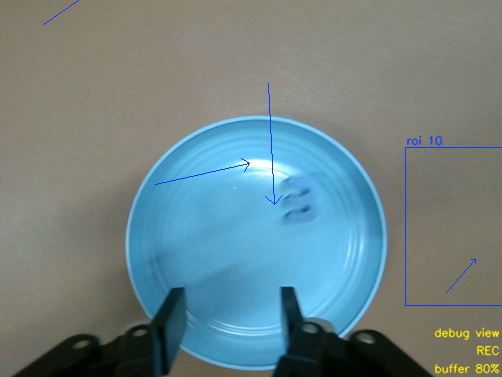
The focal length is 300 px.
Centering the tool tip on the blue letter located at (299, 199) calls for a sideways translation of 0.049 meters to the right.
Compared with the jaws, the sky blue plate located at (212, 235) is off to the left.
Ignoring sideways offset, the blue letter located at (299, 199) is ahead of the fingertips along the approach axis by 0.083 meters.
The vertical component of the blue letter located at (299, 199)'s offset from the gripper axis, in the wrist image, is 0.042 meters up.
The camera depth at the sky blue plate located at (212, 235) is 0.245 meters.
